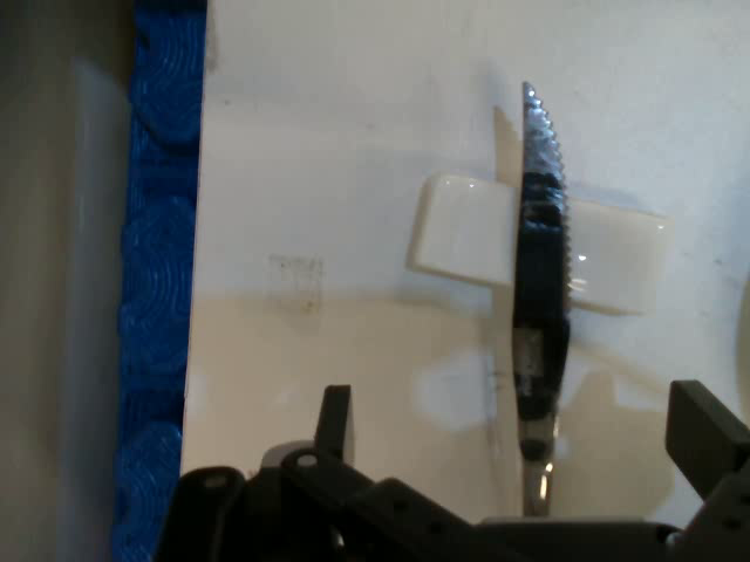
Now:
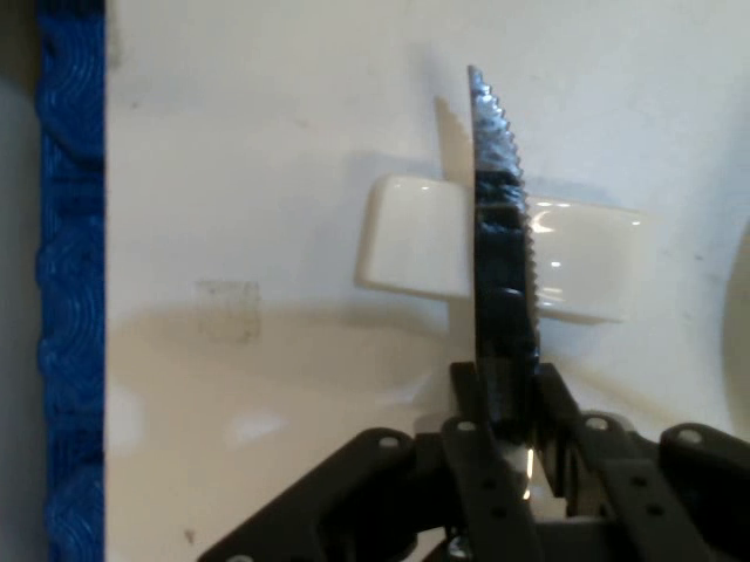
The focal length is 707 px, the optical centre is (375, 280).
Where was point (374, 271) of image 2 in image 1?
[424, 256]
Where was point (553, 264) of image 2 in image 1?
[580, 257]
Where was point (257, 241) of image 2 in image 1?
[324, 226]
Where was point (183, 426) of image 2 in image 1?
[252, 381]
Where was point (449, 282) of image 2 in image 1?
[492, 271]
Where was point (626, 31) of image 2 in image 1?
[665, 54]
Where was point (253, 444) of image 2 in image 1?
[311, 401]
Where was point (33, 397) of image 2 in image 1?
[109, 358]
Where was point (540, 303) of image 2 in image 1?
[573, 295]
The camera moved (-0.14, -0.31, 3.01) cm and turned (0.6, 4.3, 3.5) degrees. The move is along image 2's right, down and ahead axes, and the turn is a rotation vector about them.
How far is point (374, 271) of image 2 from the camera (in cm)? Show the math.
In image 1: (424, 256)
Lens distortion: small
Corrected for the turn = (424, 256) rotated by (-0.6, -4.3, -3.5) degrees = (370, 262)
Disparity in y = 262 - 271 = -9 px, too small to triangulate
Depth ~ 20.5 cm
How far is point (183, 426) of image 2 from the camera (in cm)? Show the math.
In image 1: (252, 381)
Lens distortion: small
Corrected for the turn = (252, 381) rotated by (-0.6, -4.3, -3.5) degrees = (203, 399)
Disparity in y = 399 - 426 = -27 px
Pixels from centre = 399 - 280 = 119 px
Depth = (focal length * move down - pixels from centre * move ahead) / disparity = (707 * (-0.31) - 119 * 3.01) / (-27) = (-219.17 - 358.19) / (-27) = -577.36 / (-27) = 21.4 cm
